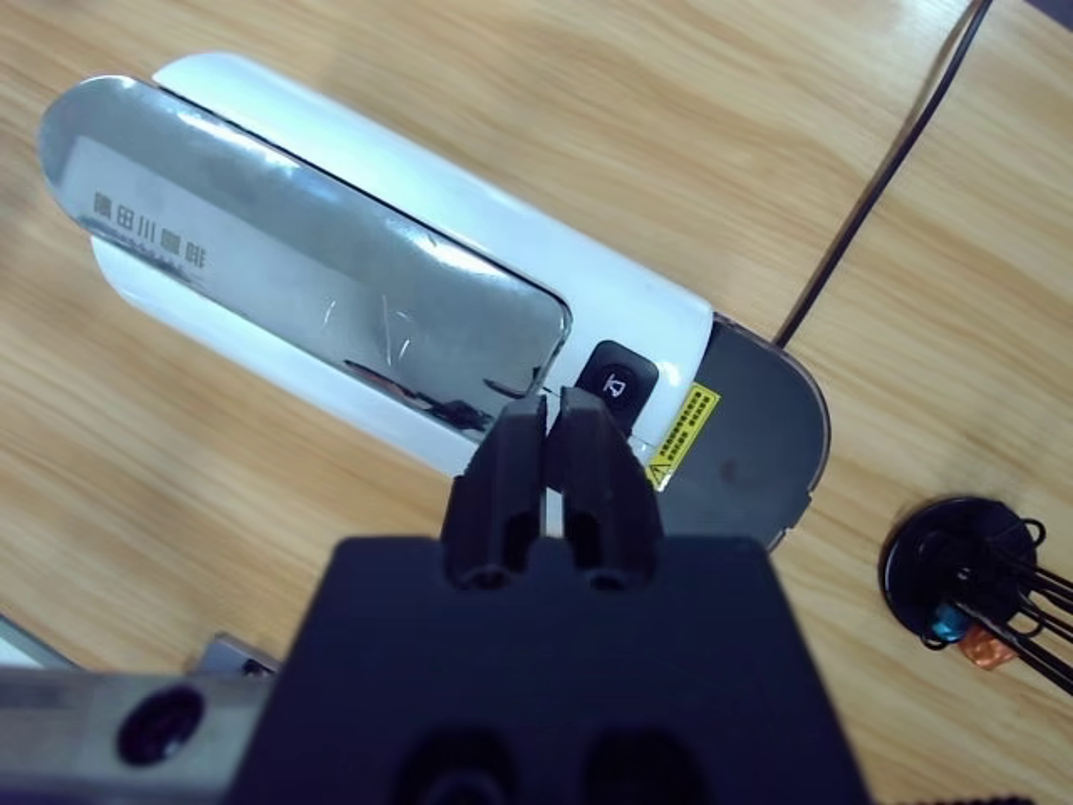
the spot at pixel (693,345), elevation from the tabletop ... 0.211m
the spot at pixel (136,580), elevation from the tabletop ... 0.000m
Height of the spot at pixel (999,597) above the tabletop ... 0.017m
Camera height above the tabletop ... 0.364m
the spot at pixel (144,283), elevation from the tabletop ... 0.211m
